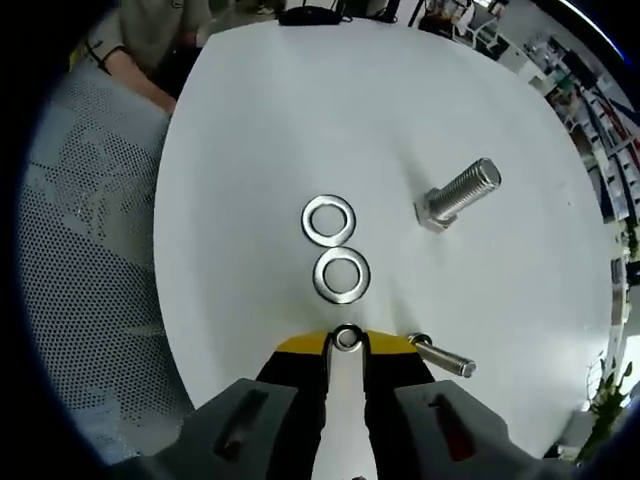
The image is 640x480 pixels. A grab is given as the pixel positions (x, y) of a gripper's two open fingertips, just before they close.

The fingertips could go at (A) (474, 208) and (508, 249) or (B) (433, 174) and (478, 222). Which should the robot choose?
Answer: B

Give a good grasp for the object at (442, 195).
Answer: [[436, 154], [482, 235]]

